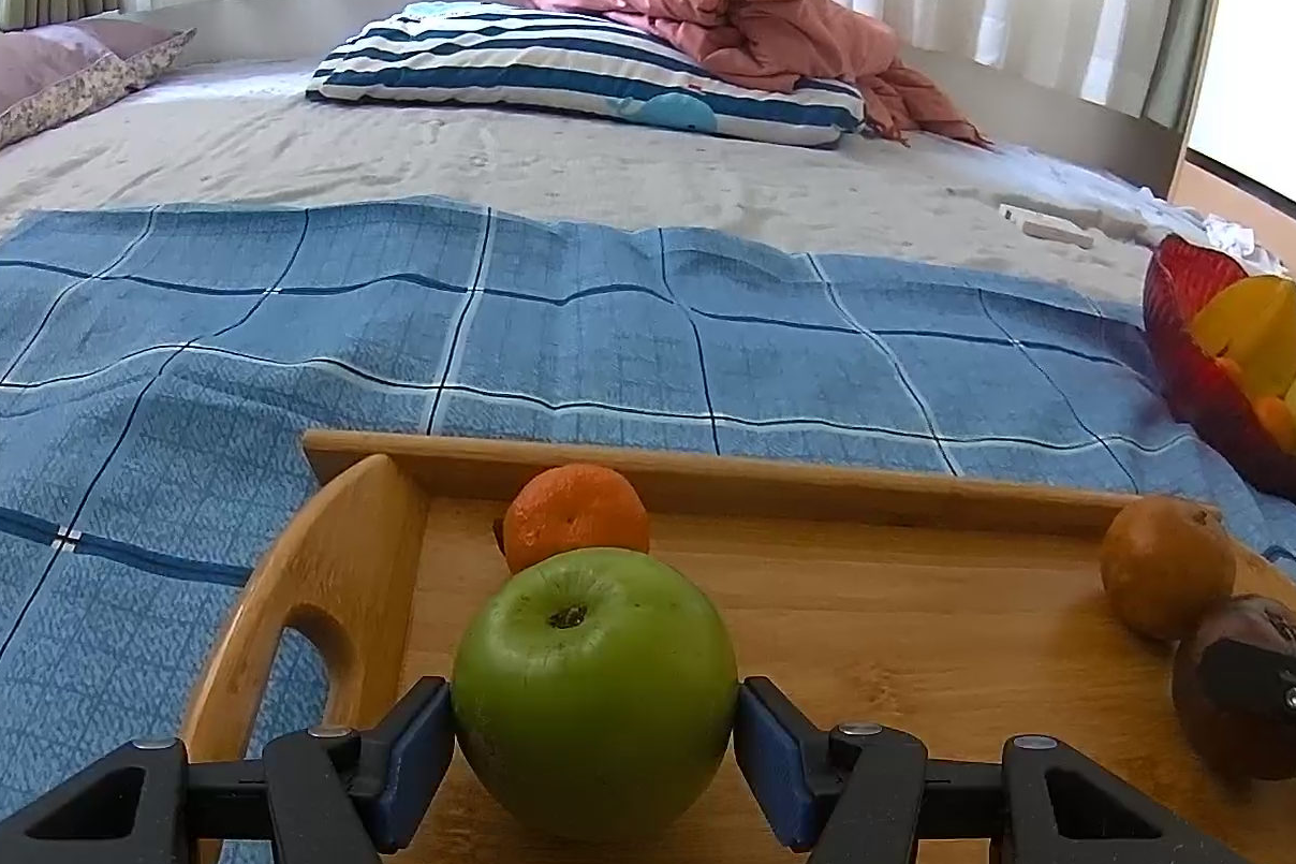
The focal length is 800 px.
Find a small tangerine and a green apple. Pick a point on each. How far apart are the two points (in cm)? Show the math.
Small tangerine: at (577, 515), depth ≈ 20.9 cm
Green apple: at (593, 687), depth ≈ 12.5 cm
Difference in the image plane ≈ 2.6 cm
Depth difference = 20.9 - 12.5 = 8.4 cm
Total distance = √(difference in the image plane² + depth difference²) = √(2.6² + 8.4²) = 8.8 cm
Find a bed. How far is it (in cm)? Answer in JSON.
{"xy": [411, 166], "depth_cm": 63.5}
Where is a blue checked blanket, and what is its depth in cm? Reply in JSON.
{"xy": [68, 424], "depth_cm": 24.1}
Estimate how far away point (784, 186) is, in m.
0.707
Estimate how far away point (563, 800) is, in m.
0.128
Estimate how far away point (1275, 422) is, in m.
0.345
